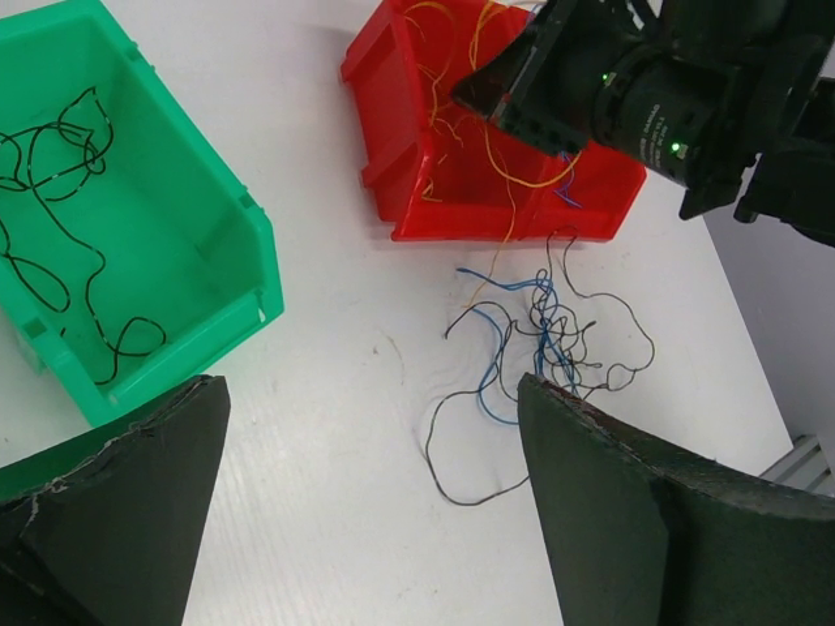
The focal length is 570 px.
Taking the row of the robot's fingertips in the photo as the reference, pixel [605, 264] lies above it.
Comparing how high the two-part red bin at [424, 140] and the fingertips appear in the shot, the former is higher.
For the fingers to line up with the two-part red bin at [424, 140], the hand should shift 1.2 inches to the right.
